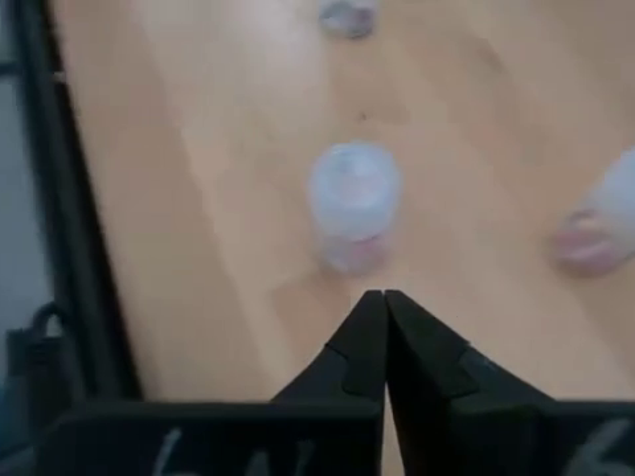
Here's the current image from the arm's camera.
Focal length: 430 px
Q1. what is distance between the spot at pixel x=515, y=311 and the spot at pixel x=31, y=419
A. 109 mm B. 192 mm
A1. B

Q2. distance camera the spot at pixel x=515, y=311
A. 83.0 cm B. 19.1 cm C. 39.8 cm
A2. B

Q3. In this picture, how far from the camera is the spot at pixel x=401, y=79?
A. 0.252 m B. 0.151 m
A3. A

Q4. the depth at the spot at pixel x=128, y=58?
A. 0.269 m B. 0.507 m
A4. A

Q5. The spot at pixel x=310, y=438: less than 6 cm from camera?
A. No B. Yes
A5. B

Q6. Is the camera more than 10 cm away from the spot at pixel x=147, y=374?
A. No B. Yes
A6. B

